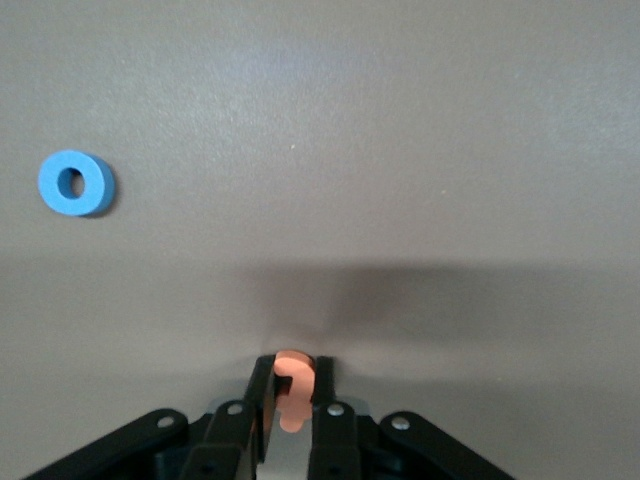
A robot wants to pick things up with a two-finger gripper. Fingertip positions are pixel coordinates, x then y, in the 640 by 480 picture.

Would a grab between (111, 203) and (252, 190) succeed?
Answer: No

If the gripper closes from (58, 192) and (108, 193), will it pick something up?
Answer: No

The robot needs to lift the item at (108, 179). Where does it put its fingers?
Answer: [[82, 241], [84, 123]]

